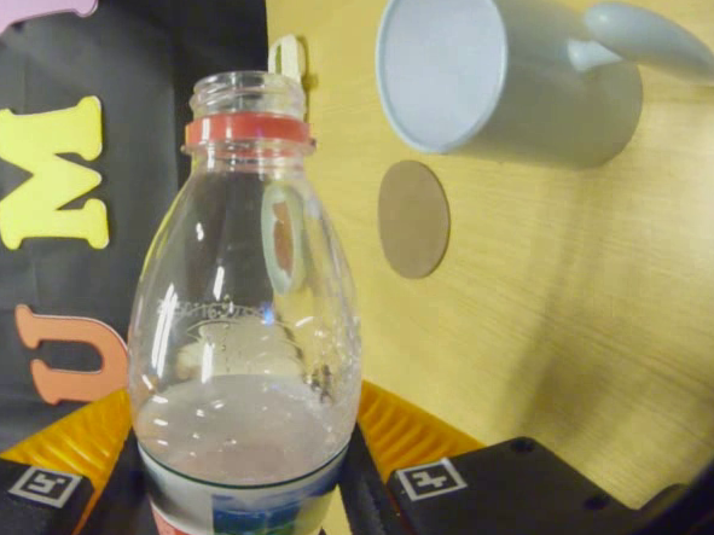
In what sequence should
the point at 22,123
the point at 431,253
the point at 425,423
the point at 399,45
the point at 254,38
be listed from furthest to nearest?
1. the point at 254,38
2. the point at 22,123
3. the point at 431,253
4. the point at 399,45
5. the point at 425,423

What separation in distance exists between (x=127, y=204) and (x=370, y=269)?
1.943 ft

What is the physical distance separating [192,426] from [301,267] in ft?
0.162

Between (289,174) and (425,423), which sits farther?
(425,423)

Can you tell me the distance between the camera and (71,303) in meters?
0.678

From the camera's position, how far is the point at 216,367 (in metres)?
0.078

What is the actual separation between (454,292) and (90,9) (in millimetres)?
916

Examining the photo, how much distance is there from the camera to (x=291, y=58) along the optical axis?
0.449 m

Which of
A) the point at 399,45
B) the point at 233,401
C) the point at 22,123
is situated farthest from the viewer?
the point at 22,123

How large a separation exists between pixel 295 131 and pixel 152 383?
3.02 inches

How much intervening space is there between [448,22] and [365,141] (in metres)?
0.240

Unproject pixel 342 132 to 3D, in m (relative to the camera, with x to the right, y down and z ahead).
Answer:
(-0.010, -0.159, 0.383)

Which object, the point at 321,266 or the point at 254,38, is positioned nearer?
the point at 321,266

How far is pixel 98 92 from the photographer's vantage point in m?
0.584

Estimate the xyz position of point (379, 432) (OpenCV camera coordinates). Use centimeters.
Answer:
(1.0, 5.4, 10.2)

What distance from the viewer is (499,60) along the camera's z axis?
0.301ft

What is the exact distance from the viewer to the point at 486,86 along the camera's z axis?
0.102 meters

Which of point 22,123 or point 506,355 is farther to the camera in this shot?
point 22,123

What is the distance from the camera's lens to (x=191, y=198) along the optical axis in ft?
0.264

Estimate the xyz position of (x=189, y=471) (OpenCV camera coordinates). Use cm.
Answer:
(-3.4, 5.8, 7.5)

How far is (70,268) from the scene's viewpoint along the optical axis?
0.662m

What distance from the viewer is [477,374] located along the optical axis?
22.0 centimetres

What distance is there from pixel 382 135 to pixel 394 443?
0.280 m
